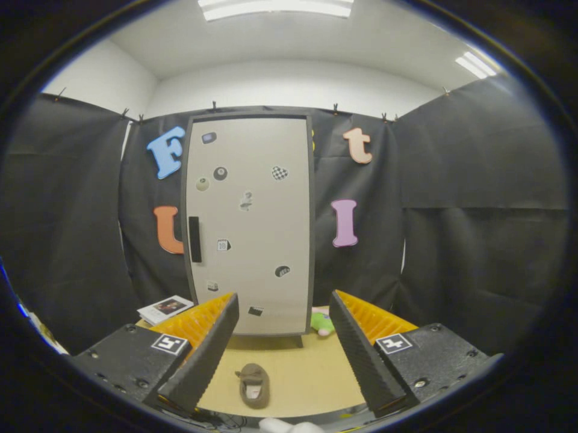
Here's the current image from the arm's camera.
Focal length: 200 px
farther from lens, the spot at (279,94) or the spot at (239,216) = the spot at (279,94)
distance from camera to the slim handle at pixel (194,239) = 0.48 m
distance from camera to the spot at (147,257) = 0.95 m
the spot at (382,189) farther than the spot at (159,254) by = 0.22 m
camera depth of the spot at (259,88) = 1.14 m
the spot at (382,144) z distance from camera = 1.20 m
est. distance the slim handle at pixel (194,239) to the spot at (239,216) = 0.14 m
